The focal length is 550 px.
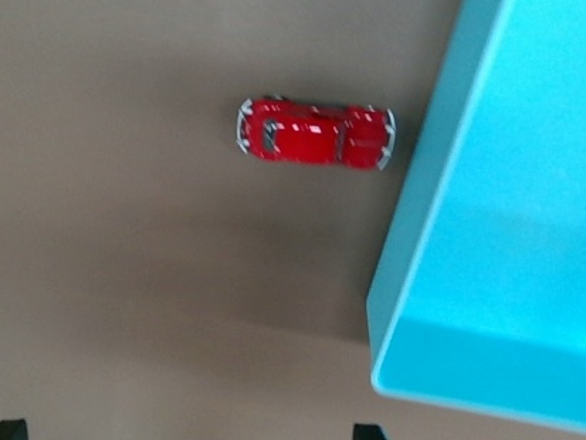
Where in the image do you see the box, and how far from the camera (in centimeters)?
[512, 251], 47.8 centimeters

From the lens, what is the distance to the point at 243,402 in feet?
1.74

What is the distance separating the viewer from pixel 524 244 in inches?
18.73

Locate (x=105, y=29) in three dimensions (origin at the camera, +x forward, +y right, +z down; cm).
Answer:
(39.8, -13.9, -14.2)

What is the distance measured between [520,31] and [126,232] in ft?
1.11

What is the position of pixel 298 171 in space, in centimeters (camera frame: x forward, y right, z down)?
(44.6, 0.4, -3.9)

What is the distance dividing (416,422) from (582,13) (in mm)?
376

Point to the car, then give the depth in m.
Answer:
(315, 136), 0.399 m

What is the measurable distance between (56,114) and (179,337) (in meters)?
0.23

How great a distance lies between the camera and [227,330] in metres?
0.50

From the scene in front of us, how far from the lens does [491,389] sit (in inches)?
17.02

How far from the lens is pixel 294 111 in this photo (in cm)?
40.2

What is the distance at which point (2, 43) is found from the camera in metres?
0.40

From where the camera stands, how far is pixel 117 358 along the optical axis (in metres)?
0.51

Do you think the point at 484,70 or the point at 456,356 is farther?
the point at 456,356

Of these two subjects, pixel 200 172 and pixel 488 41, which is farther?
pixel 200 172

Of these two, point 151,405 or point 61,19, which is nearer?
point 61,19

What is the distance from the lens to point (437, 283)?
48.7 centimetres

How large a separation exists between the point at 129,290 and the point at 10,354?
0.15m
